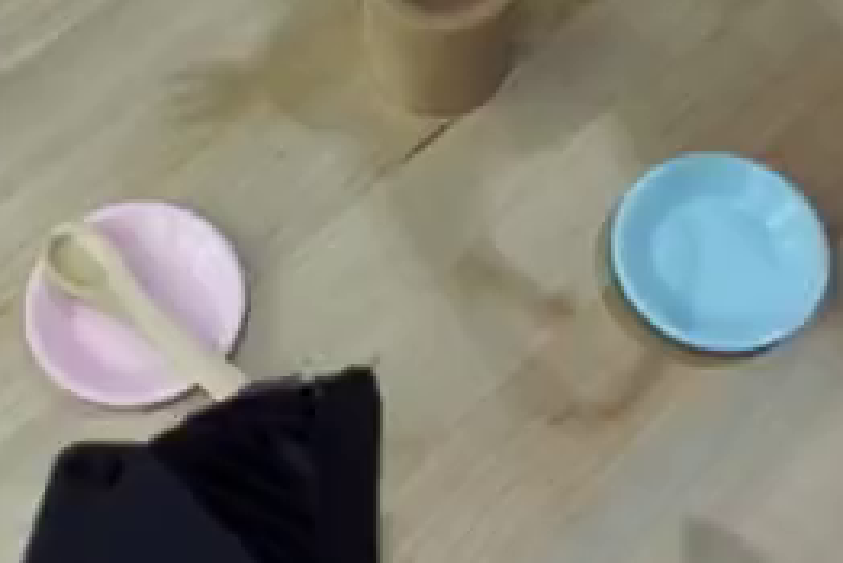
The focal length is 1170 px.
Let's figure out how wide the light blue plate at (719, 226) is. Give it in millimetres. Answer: About 79 mm.
